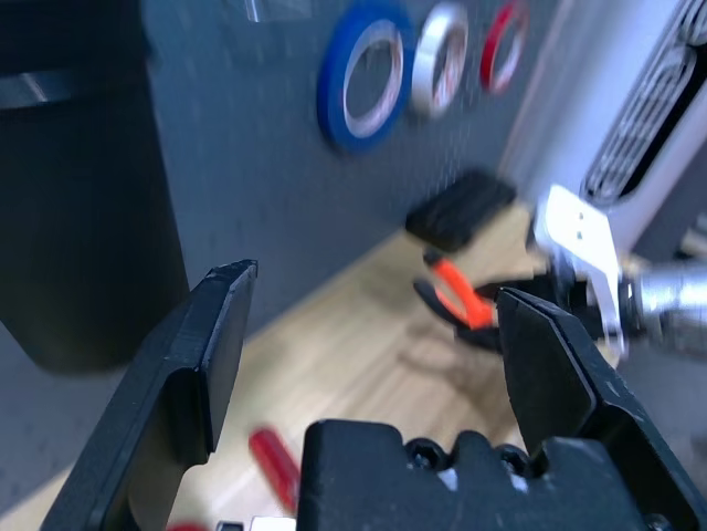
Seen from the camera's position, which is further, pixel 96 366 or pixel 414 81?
pixel 414 81

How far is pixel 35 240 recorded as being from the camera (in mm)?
122

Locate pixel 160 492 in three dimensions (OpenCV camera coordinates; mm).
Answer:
(-34, 40, 77)

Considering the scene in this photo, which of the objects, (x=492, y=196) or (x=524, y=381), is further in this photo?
(x=492, y=196)

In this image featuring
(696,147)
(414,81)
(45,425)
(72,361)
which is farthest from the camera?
(696,147)

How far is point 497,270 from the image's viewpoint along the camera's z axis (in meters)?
0.515

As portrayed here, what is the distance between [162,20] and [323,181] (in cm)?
17.8

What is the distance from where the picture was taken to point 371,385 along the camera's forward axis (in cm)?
39.4

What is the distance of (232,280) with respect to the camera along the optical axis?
4.15 inches

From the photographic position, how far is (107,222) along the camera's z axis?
0.132 m

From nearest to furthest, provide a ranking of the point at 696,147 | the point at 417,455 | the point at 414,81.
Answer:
the point at 417,455 < the point at 414,81 < the point at 696,147

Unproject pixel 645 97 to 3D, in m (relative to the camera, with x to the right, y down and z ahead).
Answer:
(0.536, -0.311, 0.790)

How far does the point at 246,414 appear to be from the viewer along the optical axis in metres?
0.372

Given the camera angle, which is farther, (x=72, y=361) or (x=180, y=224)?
(x=180, y=224)

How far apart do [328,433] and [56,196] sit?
104mm

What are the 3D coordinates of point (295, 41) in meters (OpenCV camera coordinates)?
(-0.038, -0.150, 0.287)

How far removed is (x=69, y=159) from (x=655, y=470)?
146mm

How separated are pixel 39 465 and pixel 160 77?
0.247 metres

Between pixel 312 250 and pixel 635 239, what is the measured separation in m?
0.854

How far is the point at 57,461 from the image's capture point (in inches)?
11.14

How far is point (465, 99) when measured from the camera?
0.519 metres

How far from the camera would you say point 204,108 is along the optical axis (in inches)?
10.13

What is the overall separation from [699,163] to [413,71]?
2.420ft
